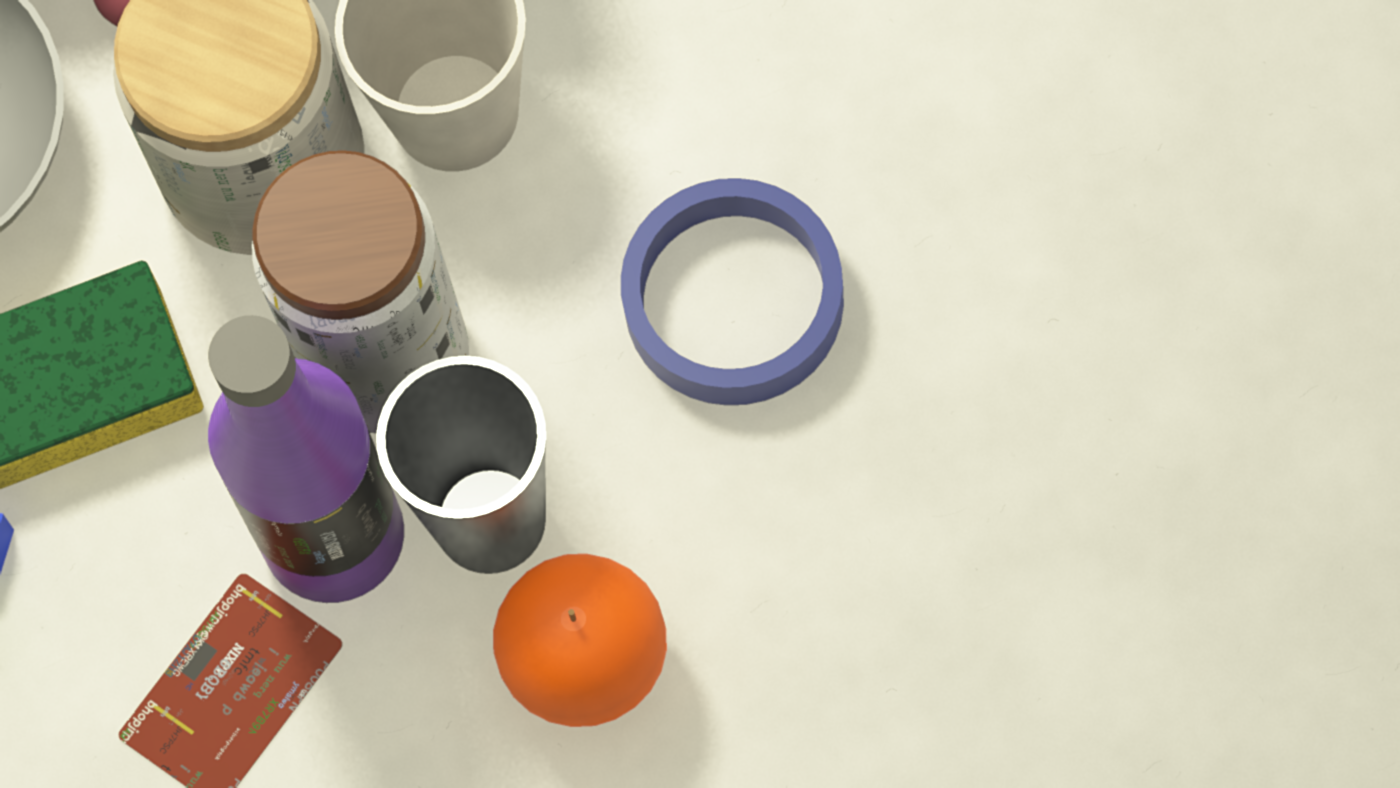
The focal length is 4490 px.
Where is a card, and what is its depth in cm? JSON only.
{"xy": [230, 687], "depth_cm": 184.4}
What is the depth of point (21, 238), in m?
1.912
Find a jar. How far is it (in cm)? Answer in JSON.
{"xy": [356, 274], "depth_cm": 173.4}
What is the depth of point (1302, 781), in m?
1.808
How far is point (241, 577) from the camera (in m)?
1.858
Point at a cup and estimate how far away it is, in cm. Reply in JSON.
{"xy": [438, 73], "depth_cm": 192.1}
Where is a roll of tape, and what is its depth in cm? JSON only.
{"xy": [715, 206], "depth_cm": 188.4}
